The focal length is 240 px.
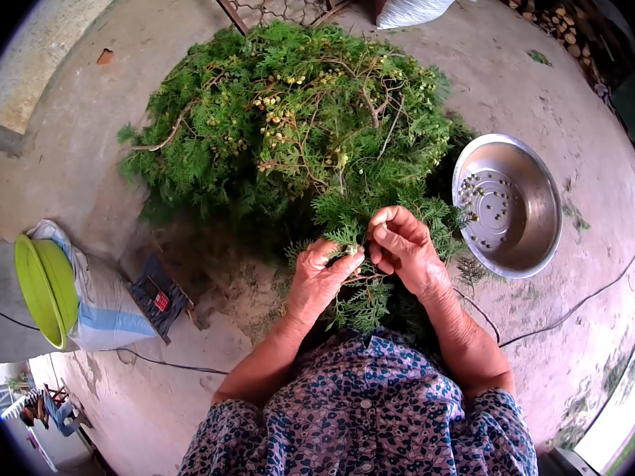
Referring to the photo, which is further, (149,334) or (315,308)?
(149,334)

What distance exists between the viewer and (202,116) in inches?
20.74

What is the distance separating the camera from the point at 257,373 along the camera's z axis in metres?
0.292

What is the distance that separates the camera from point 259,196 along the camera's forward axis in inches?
28.77

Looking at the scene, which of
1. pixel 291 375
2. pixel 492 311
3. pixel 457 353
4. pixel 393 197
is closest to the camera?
pixel 457 353

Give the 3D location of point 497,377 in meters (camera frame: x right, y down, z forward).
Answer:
(0.245, 0.194, 0.224)

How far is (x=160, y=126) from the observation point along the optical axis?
63.1 centimetres

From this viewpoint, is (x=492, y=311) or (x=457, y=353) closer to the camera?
(x=457, y=353)

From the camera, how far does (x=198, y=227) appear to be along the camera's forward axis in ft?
2.929

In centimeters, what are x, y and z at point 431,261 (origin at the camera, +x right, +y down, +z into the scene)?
(13.6, 2.8, 26.9)

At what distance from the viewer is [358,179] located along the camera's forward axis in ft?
2.211

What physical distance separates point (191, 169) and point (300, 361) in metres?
0.656

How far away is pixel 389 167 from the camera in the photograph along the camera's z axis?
2.023ft

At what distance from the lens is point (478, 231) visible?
2.318ft

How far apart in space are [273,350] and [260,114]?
53.4 centimetres

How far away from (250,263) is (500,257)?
2.913 ft

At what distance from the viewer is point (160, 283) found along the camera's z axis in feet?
2.157

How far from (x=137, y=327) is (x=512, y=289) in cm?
152.9

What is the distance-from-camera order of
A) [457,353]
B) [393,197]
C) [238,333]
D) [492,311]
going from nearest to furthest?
[457,353]
[393,197]
[492,311]
[238,333]

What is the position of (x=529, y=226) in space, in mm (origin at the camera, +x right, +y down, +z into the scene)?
(750, -39, 621)

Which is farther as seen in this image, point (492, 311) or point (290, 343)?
point (492, 311)

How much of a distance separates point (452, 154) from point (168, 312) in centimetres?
101.9

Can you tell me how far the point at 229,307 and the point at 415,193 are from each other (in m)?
0.773
